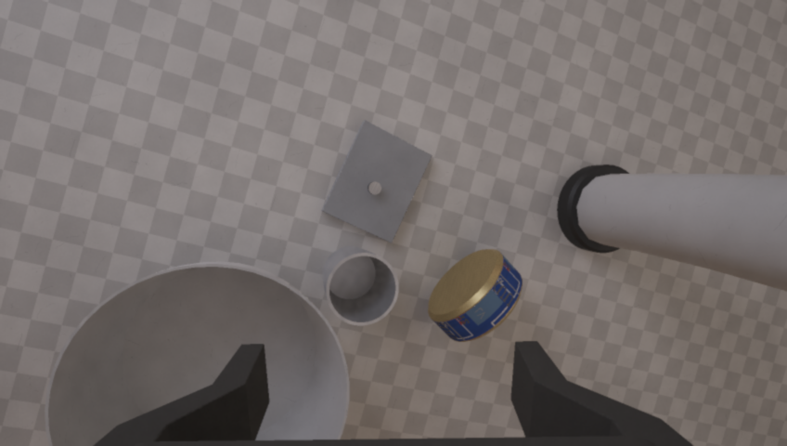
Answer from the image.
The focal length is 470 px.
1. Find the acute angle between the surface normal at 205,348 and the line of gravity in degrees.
0
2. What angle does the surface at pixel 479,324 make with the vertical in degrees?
63
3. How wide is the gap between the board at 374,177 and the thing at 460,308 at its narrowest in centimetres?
6.1
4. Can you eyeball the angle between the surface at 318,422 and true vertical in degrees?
9
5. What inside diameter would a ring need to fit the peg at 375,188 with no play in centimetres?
1.1
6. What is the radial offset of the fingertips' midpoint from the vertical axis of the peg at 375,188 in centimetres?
7.7
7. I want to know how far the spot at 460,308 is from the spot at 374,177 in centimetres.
13.9
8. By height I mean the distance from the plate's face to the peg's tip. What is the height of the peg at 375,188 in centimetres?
0.6
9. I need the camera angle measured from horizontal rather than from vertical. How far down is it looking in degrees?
75
